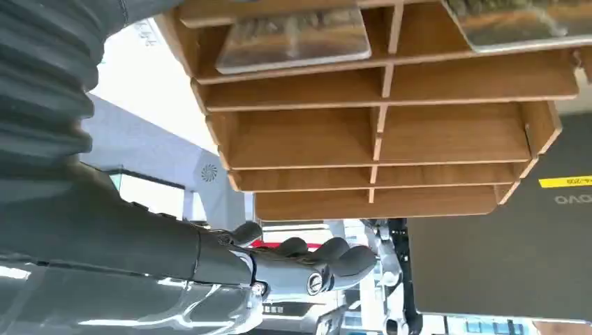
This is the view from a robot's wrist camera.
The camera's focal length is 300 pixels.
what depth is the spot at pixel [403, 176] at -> Depth: 229 millimetres.
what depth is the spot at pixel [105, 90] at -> Depth: 286 millimetres.
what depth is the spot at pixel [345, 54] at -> Depth: 108 millimetres.
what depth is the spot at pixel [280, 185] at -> Depth: 236 millimetres.
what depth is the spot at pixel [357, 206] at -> Depth: 251 millimetres.
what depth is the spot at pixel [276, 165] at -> Depth: 216 millimetres.
